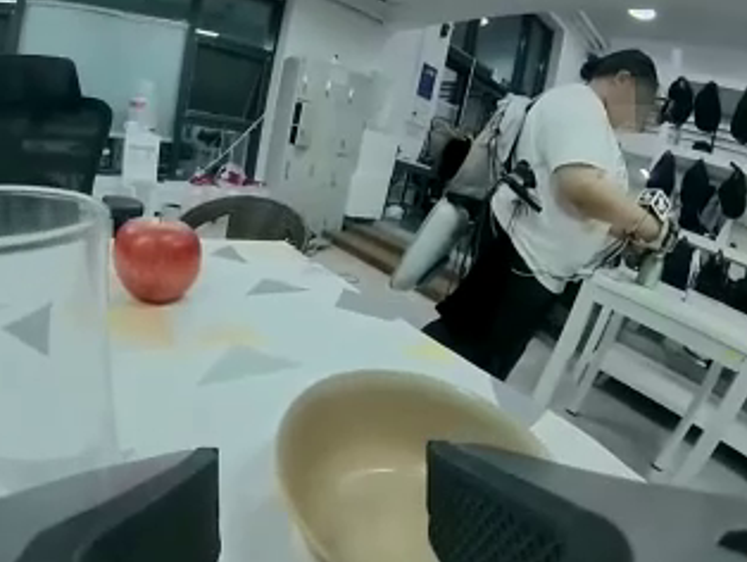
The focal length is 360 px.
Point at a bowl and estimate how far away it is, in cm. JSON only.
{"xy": [386, 560], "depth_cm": 12.8}
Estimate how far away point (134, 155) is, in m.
2.83
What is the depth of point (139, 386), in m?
0.20
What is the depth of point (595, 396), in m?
1.75
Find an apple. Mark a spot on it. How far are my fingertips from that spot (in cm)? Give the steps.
Where the fingertips would meet: at (346, 440), depth ≈ 11.0 cm
Apple: at (153, 251), depth ≈ 28.1 cm
Forward = object depth - fingertip depth = 28.1 - 11.0 = 17.1 cm
Right of the fingertips ≈ -14.8 cm
Down from the fingertips ≈ -7.4 cm
Straight-line distance = √(forward² + right² + down²) = √(17.1² + (-14.8)² + (-7.4)²) = 23.8 cm
